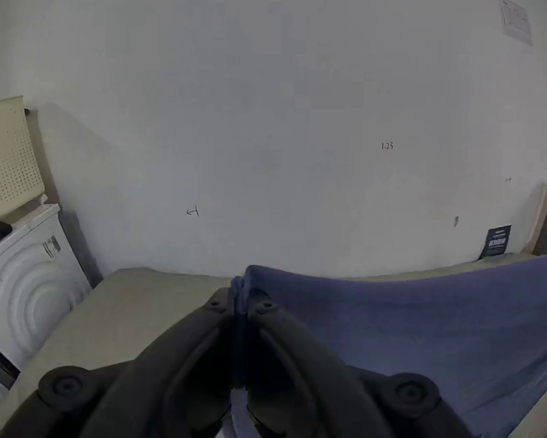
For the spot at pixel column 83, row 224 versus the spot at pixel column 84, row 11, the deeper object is the spot at pixel column 83, row 224.
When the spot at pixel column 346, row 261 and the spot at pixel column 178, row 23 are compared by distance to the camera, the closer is the spot at pixel column 178, row 23.
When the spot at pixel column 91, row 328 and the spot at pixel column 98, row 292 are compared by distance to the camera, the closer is the spot at pixel column 91, row 328.
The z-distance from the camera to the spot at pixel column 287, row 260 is 87.7 cm.
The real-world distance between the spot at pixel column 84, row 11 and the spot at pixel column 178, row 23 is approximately 43.0 cm.
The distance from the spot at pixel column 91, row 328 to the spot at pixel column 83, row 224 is 52.6 cm.
